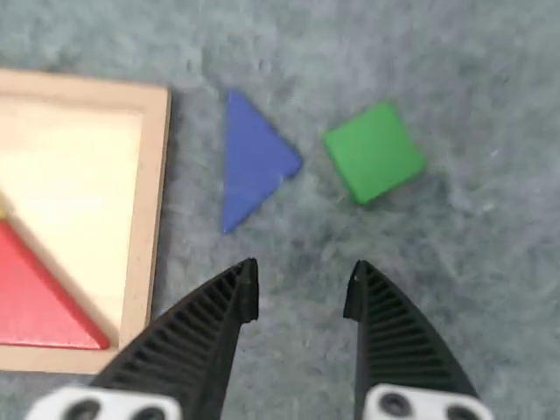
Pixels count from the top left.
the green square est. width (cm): 3.6
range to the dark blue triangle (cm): 17.7
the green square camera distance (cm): 18.1
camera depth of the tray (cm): 17.0
